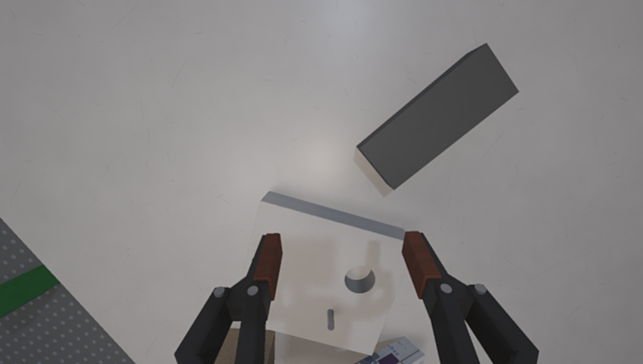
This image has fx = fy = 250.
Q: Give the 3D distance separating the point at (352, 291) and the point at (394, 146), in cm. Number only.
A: 14
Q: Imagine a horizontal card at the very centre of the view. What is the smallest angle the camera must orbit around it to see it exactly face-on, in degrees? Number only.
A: 12
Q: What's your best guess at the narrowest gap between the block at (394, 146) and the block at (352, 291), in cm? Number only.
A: 4
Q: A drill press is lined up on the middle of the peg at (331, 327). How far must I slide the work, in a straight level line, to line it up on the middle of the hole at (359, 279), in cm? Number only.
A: 5
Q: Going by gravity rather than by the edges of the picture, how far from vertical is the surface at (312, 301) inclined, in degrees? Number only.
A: 90
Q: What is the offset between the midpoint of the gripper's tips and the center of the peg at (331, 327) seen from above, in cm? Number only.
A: 11
